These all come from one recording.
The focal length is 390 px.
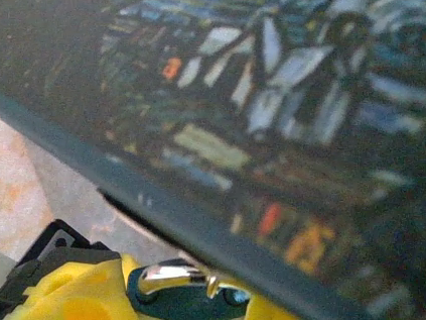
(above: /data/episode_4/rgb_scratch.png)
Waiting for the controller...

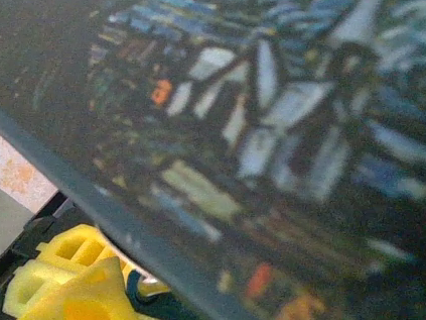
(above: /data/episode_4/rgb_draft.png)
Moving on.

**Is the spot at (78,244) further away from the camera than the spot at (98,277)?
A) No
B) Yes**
B) Yes

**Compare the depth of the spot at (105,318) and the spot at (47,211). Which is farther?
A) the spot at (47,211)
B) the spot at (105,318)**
A) the spot at (47,211)

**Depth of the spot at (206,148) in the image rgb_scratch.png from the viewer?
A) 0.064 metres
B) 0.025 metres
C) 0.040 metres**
A) 0.064 metres

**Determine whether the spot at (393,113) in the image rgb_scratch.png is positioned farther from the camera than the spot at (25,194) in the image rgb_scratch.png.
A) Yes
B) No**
B) No

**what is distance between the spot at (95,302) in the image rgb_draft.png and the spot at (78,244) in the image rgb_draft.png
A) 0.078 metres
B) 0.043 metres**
A) 0.078 metres

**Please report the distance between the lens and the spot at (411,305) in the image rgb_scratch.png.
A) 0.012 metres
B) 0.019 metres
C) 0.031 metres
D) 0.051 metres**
D) 0.051 metres

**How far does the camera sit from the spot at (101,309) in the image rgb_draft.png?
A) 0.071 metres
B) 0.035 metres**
A) 0.071 metres

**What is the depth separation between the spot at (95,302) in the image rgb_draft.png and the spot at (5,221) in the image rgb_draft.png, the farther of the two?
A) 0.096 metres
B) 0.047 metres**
A) 0.096 metres

